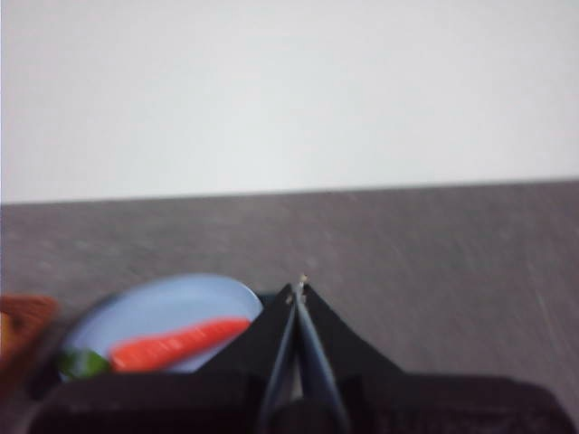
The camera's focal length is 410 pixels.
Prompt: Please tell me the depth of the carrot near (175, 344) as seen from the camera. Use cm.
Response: Maybe 40.4 cm.

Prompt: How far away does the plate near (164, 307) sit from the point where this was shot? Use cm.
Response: The depth is 49.9 cm.

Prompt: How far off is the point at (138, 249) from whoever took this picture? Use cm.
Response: I'd estimate 67.8 cm.

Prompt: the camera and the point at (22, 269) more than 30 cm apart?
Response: yes

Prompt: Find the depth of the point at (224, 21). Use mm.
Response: I'd say 713 mm.

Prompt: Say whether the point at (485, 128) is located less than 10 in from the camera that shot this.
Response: no

